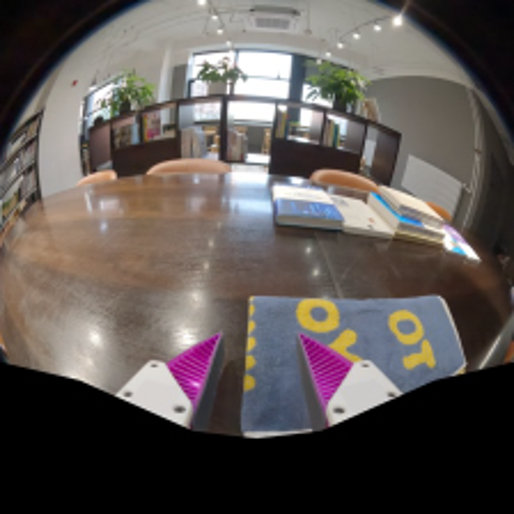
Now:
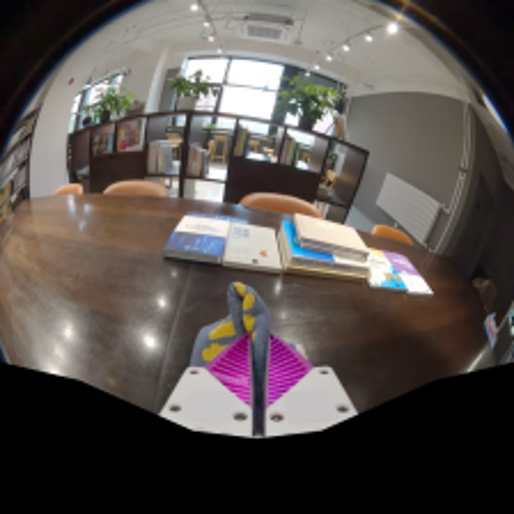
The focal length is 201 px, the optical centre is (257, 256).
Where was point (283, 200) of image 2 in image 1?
[348, 177]
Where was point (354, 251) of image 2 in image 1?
[435, 219]
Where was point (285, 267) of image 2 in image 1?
[393, 232]
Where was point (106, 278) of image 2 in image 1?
[209, 253]
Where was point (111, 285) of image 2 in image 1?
[222, 261]
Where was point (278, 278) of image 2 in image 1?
[392, 243]
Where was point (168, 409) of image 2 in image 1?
on the gripper
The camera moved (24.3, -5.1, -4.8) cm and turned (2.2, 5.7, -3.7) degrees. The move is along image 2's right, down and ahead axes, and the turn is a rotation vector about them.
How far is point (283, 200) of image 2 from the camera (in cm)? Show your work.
Match in image 1: (348, 177)
Lens distortion: too large to triangulate
Depth by eye ≈ 91.0 cm
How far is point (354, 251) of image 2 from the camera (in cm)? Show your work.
Match in image 1: (435, 219)
Lens distortion: too large to triangulate
Depth by eye ≈ 54.2 cm
